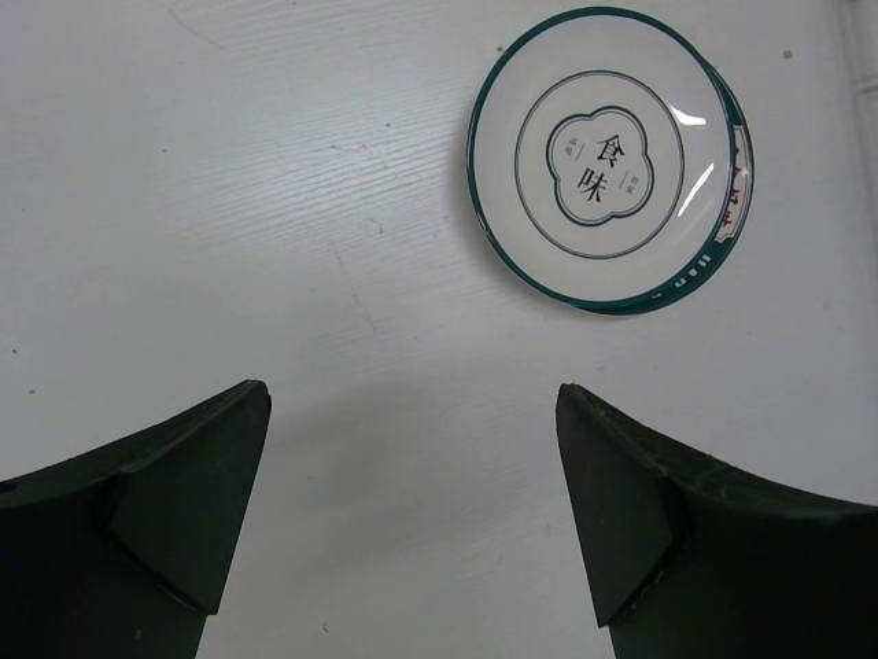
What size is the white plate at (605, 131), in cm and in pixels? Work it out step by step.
Actual span ≈ 19.3 cm
Opposite edges: (502, 57), (713, 269)
Apparent span = √((713 - 502)² + (269 - 57)²) = 299 px
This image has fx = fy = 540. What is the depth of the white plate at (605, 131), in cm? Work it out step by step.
Depth = focal length × actual span / apparent span = 540 × 19.3 / 299 = 34.9 cm
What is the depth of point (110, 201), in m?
0.324
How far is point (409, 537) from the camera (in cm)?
37.1
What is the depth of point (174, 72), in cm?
32.2
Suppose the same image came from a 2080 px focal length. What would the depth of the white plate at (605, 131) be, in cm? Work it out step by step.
Depth = focal length × actual span / apparent span = 2080 × 19.3 / 299 = 134.3 cm
